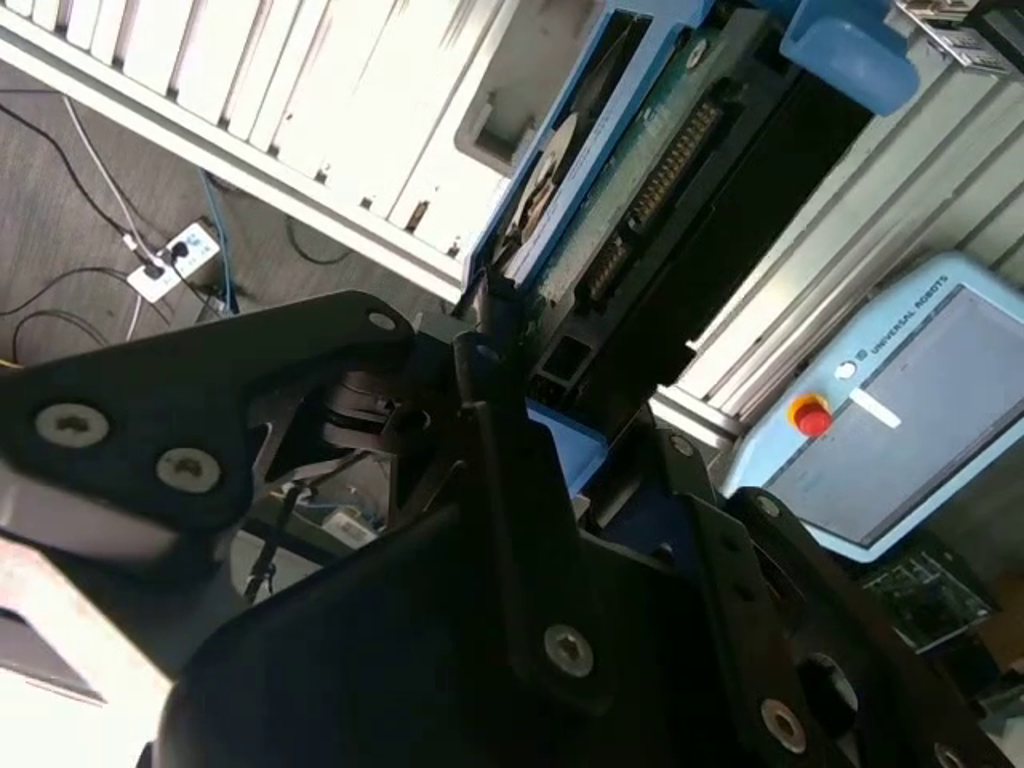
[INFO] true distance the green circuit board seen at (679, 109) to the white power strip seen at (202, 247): 58.4 inches.
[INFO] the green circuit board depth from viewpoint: 4.3 inches.
